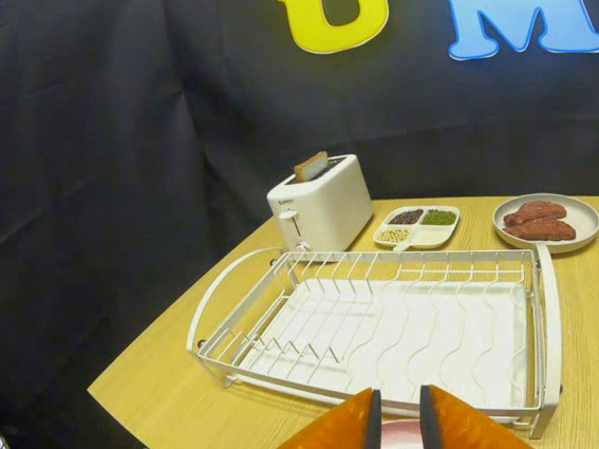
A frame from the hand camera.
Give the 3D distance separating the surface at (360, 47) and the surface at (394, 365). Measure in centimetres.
roughly 78.2 centimetres
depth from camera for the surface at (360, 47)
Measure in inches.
roughly 29.0 inches
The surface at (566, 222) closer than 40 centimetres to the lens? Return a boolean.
false
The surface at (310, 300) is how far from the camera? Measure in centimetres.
roughly 54.6 centimetres
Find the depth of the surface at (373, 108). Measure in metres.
roughly 0.794 metres
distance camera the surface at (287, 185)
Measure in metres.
roughly 0.672 metres
